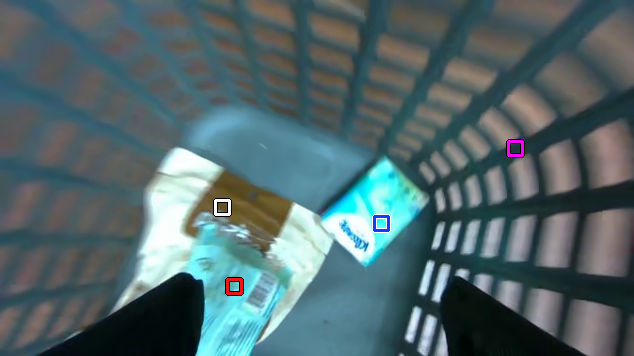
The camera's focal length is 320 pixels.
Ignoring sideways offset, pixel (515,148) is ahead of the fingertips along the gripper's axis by 8.8 cm.
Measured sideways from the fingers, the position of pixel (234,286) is 5.8 cm to the left.
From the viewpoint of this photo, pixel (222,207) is 25.6 cm away.
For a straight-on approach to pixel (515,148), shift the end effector 10.5 cm to the right and 1.2 cm up.
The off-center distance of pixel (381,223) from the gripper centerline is 5.1 cm to the right.
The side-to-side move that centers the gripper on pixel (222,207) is 7.5 cm to the left.
